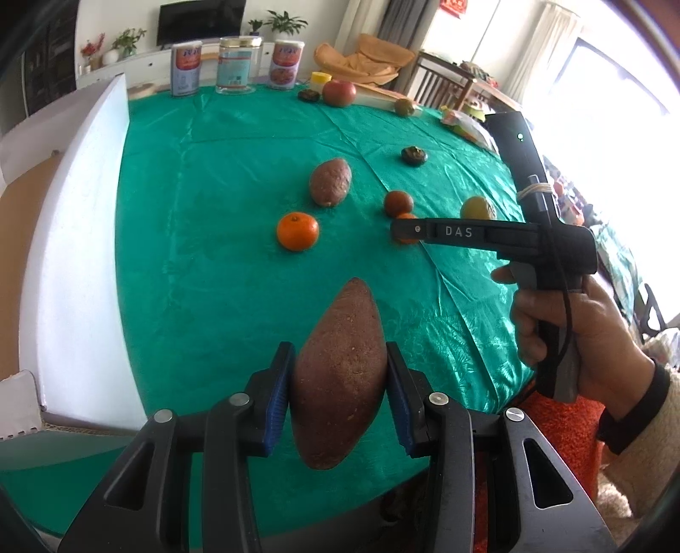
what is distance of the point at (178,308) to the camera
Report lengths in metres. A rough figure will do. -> Approx. 0.16 metres
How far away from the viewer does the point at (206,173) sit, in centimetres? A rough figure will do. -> Approx. 24 centimetres
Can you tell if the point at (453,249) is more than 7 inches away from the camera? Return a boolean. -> True
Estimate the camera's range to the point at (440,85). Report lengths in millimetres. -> Approx. 1673 millimetres
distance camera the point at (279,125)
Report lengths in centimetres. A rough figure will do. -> Approx. 34 centimetres
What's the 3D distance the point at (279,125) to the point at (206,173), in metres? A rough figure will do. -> Approx. 0.16 metres
